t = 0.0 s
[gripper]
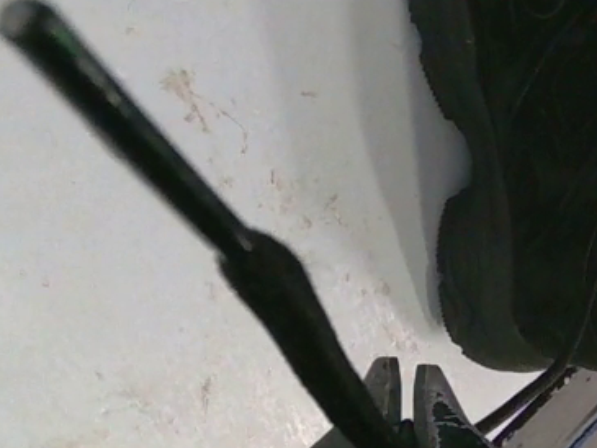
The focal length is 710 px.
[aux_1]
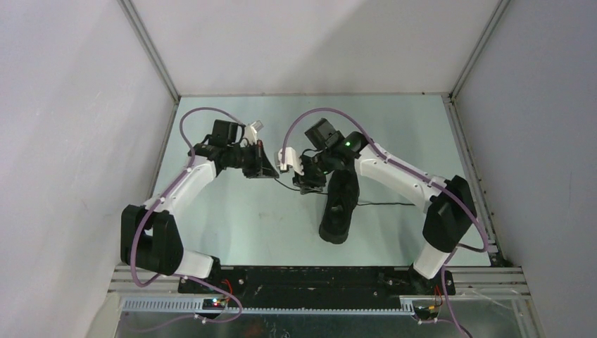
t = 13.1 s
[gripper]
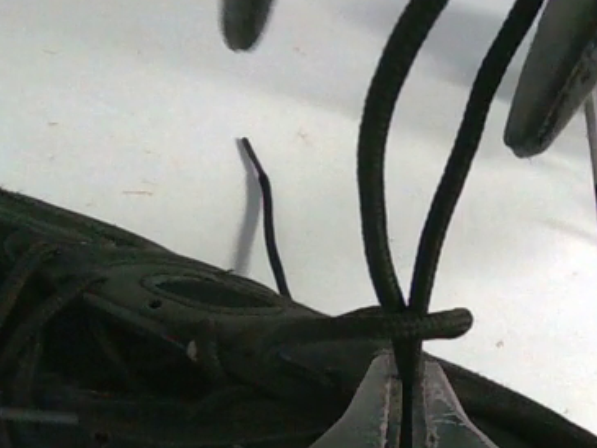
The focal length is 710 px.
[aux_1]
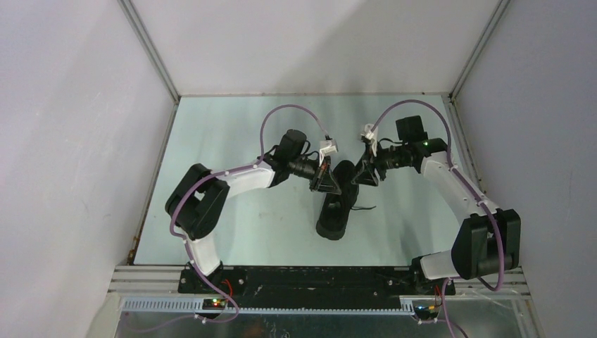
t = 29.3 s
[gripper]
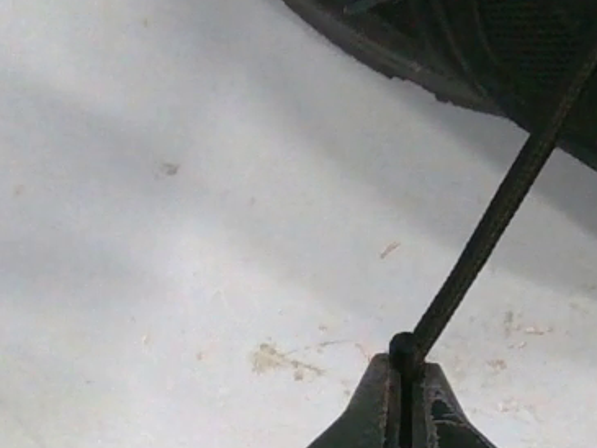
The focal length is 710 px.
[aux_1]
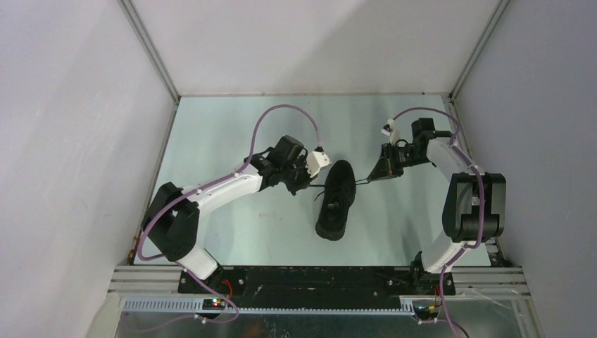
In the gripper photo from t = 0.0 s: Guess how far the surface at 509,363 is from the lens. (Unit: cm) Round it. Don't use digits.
thirty-five centimetres
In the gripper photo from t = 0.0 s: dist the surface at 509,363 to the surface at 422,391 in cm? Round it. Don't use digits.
twenty-five centimetres
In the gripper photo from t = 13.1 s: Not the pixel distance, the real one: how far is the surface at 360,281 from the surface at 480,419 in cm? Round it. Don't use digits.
eleven centimetres
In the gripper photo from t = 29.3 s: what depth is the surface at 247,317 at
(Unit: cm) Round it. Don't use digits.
twenty-five centimetres
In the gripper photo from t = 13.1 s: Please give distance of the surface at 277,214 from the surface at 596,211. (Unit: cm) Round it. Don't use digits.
eighteen centimetres
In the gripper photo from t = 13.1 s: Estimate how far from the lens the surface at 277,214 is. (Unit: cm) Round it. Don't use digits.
thirty centimetres
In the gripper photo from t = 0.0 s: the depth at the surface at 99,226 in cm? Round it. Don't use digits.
twenty-six centimetres
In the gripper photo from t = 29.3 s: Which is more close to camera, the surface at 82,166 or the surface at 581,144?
the surface at 581,144
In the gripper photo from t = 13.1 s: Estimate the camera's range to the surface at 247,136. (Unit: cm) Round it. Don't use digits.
thirty-one centimetres
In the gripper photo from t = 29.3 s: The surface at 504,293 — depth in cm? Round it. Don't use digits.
twenty-three centimetres
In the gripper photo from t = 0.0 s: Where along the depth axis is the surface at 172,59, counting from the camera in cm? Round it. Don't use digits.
twenty-seven centimetres
